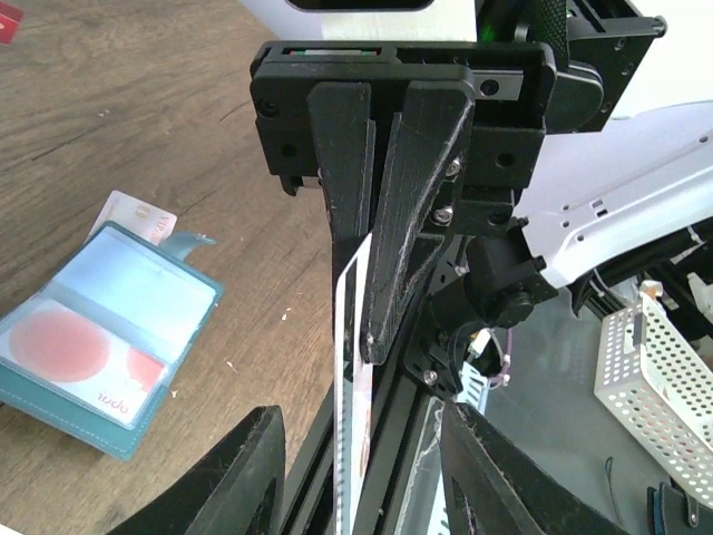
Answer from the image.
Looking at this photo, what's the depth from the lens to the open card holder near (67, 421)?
It's roughly 23.9 centimetres from the lens.
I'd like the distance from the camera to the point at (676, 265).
The point at (676, 265) sits about 119.5 centimetres away.
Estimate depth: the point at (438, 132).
12.2 centimetres.
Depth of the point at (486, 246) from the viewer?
Roughly 43.0 centimetres from the viewpoint.
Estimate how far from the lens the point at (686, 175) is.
Somewhere near 33.4 centimetres.
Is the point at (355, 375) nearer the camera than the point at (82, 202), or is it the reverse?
I'd say the point at (355, 375).
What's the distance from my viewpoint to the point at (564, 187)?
That's 41.0 centimetres.
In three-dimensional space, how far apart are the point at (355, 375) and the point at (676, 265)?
139.5 centimetres
